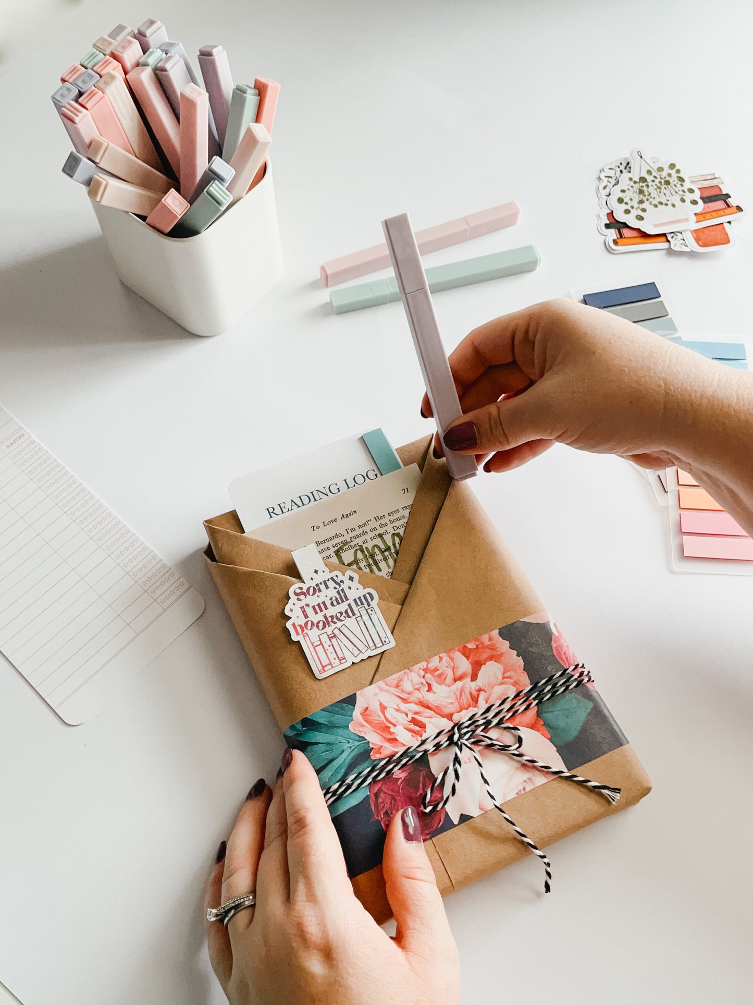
Question: Camera-to-brown kraft paper envelope range?
[1] 47.4 centimetres [2] 69.0 centimetres [3] 32.5 centimetres [4] 22.3 centimetres
Answer: 1

Question: In this image, which is closer: point (x=532, y=113) or point (x=520, y=706)?
[1] point (x=532, y=113) [2] point (x=520, y=706)
Answer: 2

Question: Who's closer to the camera, point (x=376, y=165) or the black and white twine?
[1] the black and white twine [2] point (x=376, y=165)
Answer: 1

Question: The gray highlighter near (x=426, y=336) — depth?
[1] 48.7 centimetres [2] 23.5 centimetres
Answer: 1

Question: Along the viewing direction, how far away is the wrapped gift package?
[1] 28.7 centimetres [2] 46.3 centimetres [3] 17.8 centimetres [4] 11.0 centimetres
Answer: 2

Question: Say the depth of the white pen cup.
[1] 11.6 centimetres [2] 51.7 centimetres [3] 24.5 centimetres
Answer: 2

